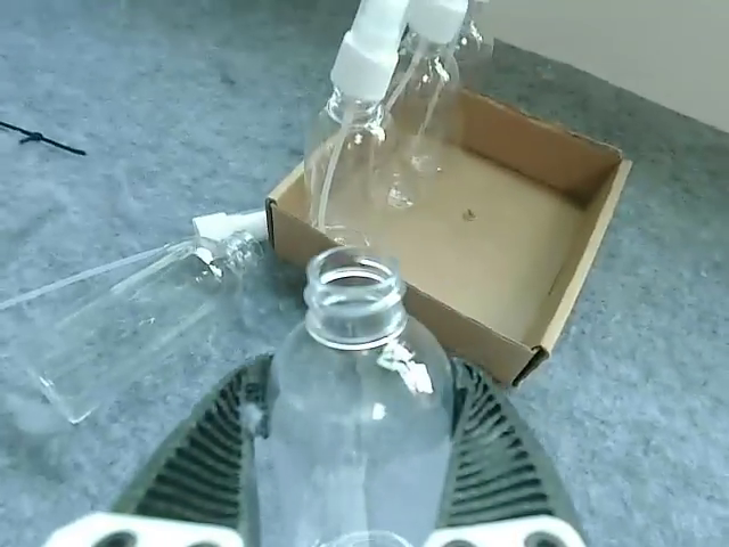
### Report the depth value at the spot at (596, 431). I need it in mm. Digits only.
246

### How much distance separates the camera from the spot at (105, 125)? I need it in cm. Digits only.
32.7

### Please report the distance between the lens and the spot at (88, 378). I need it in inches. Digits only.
9.1

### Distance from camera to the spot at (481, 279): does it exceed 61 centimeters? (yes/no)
no

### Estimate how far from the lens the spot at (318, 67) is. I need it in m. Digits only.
0.392

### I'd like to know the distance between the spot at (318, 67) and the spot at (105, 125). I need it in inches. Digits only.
6.2

